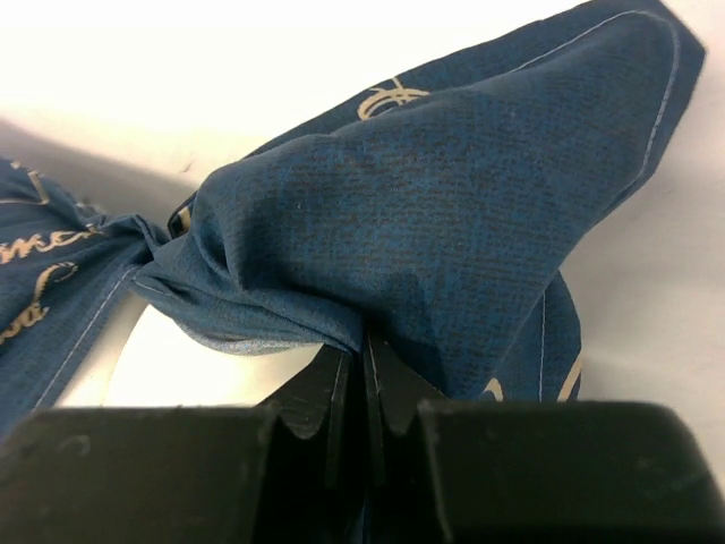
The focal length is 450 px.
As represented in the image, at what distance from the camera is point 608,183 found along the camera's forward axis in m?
0.141

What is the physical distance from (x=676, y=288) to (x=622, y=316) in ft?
0.089

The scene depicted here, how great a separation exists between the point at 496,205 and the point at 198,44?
285 millimetres

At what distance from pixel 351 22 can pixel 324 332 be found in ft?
0.711

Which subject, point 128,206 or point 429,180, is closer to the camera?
point 429,180

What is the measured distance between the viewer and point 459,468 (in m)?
0.030

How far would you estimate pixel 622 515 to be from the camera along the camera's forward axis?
0.028 metres

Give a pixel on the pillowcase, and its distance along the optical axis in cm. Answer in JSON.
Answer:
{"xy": [453, 204], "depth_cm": 12.1}

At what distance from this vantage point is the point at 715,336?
0.207 metres

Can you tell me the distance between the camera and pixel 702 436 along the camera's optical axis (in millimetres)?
217

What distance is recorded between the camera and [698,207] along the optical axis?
0.201m

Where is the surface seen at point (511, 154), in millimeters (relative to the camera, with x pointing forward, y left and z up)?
(126, -43, 33)

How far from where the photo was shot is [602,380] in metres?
0.235

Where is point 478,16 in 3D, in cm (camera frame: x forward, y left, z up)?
(22.8, -6.1, 13.1)

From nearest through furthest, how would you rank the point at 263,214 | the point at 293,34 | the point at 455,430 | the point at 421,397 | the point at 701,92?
1. the point at 455,430
2. the point at 421,397
3. the point at 263,214
4. the point at 701,92
5. the point at 293,34

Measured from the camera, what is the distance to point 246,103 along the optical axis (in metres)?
0.305

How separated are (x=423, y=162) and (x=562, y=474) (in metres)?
0.100

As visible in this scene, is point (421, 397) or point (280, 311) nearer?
point (421, 397)
